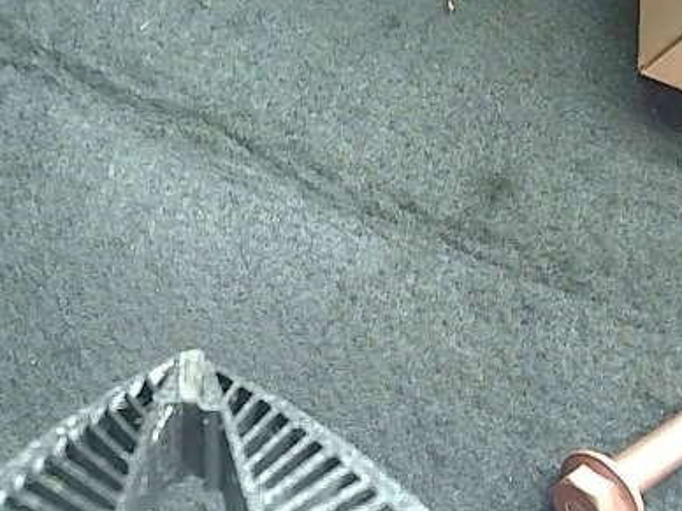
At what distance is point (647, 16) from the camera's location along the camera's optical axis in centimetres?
25.4

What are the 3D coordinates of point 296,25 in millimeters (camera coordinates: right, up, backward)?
(-12, 62, -214)

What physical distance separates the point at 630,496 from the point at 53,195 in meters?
0.141

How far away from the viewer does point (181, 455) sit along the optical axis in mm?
113

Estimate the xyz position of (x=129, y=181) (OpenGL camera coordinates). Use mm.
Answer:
(-49, 17, -182)

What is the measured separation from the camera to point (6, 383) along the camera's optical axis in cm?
15.7

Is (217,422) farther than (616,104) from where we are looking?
No

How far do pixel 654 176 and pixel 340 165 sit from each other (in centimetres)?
9.7

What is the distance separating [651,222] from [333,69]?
99 mm

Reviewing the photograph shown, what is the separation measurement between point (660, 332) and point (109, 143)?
0.149m

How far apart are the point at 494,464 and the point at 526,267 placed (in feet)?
0.172

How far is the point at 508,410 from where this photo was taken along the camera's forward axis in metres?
0.195

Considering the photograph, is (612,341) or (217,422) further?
(612,341)

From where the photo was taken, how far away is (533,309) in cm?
20.8

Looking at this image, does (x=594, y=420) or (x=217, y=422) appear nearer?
(x=217, y=422)

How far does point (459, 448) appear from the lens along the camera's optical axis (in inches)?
7.37

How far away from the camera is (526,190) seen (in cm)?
22.2

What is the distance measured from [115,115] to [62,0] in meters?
0.033

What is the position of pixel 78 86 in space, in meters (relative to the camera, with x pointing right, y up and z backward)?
(-0.063, 0.040, -0.186)

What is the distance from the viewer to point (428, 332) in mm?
196

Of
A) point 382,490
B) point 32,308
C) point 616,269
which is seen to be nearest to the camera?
point 382,490

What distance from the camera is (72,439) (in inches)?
3.77

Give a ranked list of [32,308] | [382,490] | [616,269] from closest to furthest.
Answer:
[382,490]
[32,308]
[616,269]
